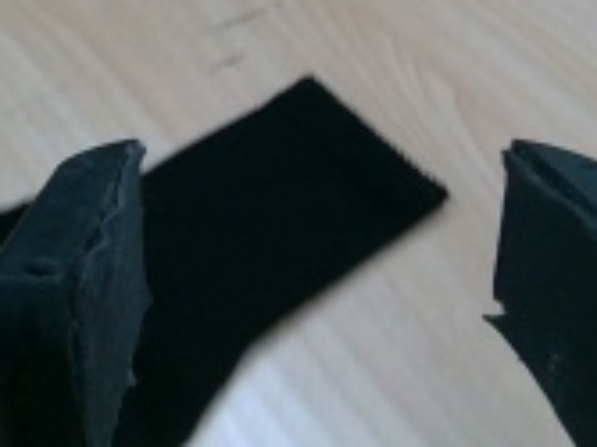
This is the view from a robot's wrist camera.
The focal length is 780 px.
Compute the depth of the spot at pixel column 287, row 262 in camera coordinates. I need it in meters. About 0.249 meters.
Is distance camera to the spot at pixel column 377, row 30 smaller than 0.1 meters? No.
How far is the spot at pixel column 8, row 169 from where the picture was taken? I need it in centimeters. About 26.5 centimeters.
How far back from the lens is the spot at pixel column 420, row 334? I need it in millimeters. About 239 millimeters.
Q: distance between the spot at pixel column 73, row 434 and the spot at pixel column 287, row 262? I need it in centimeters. About 17.8 centimeters.
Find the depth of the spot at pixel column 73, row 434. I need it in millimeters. About 73 millimeters.
